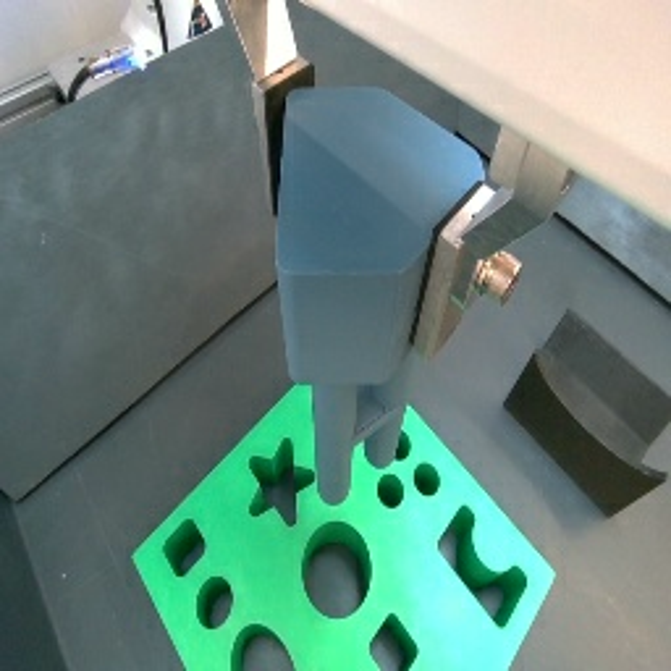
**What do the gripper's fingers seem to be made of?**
Mostly metal

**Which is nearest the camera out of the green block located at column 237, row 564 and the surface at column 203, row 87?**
green block located at column 237, row 564

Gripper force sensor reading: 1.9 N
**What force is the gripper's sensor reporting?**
The gripper's force sensor reports 1.9 N.

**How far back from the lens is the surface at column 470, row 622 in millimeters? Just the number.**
293

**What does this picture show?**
A gripper holds a blue-grey piece with prongs above a green board with holes of various shapes, while a dark block with a curved side lies nearby on a grey surface.

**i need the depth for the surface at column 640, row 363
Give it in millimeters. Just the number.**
447

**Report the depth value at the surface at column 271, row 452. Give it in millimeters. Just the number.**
346

